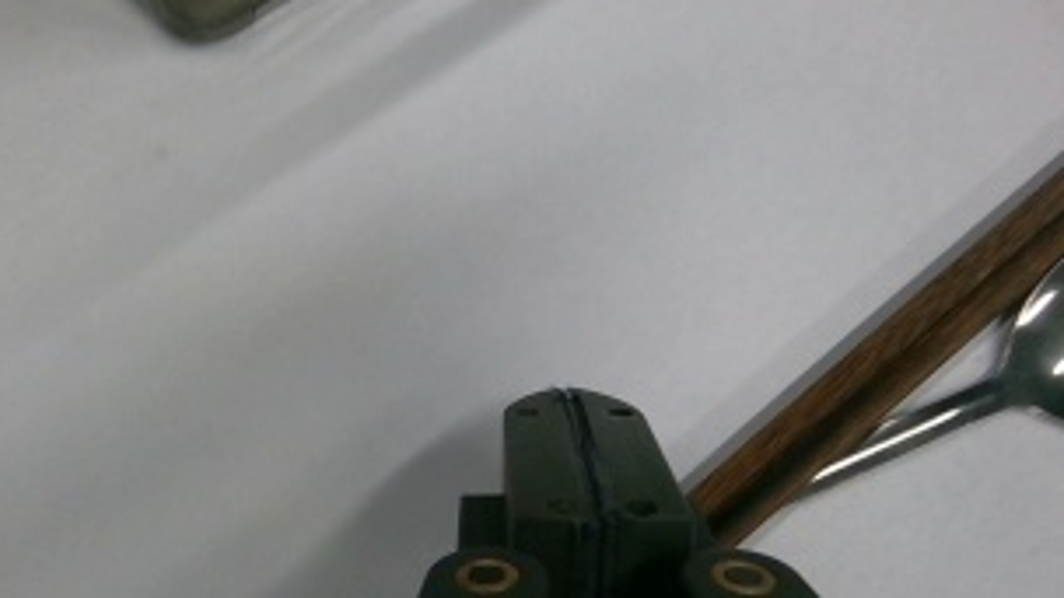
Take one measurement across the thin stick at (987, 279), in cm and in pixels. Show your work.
Actual size ~ 1.2 cm
Opposite edges: (964, 253), (1011, 305)
Size in the image = sqrt((1011 - 964)**2 + (305 - 253)**2) = 70 px
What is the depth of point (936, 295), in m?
0.131
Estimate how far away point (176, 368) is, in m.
0.122
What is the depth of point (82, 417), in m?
0.119
